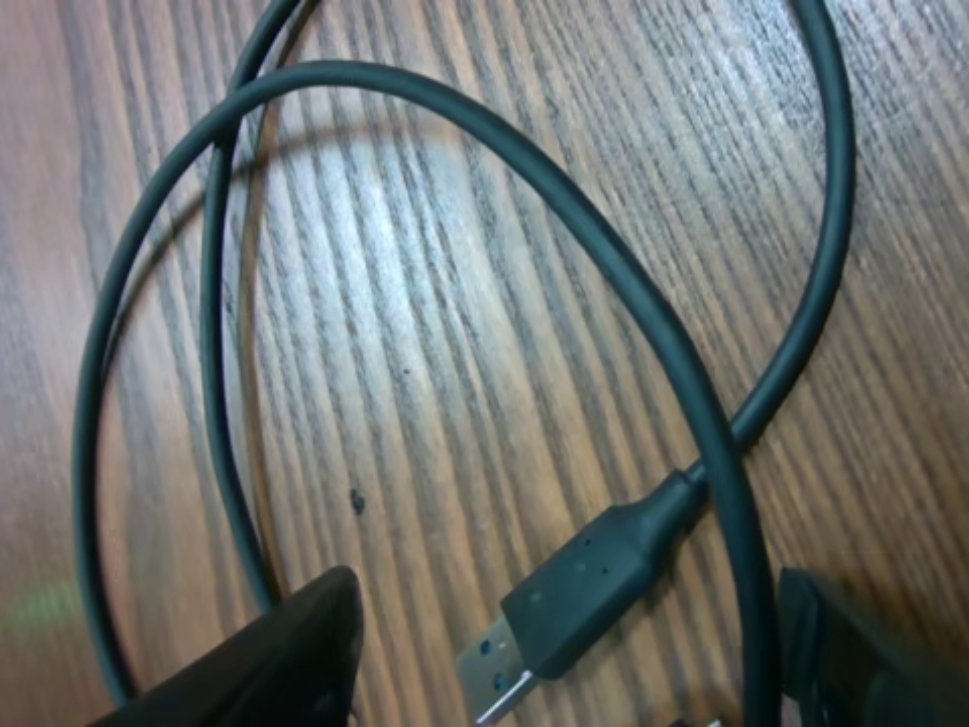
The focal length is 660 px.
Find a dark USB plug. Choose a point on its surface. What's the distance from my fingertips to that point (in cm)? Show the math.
Where the fingertips would meet: pixel (577, 602), depth ≈ 9.5 cm
Dark USB plug: pixel (596, 576), depth ≈ 9.9 cm
Forward = object depth - fingertip depth = 9.9 - 9.5 = 0.4 cm
Right of the fingertips ≈ 0.3 cm
Down from the fingertips ≈ -0.2 cm
Distance = sqrt(forward^2 + right^2 + down^2) = sqrt(0.4^2 + 0.3^2 + (-0.2)^2) = 0.5 cm
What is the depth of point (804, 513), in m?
0.098
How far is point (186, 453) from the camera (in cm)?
14.5
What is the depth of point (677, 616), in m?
0.105
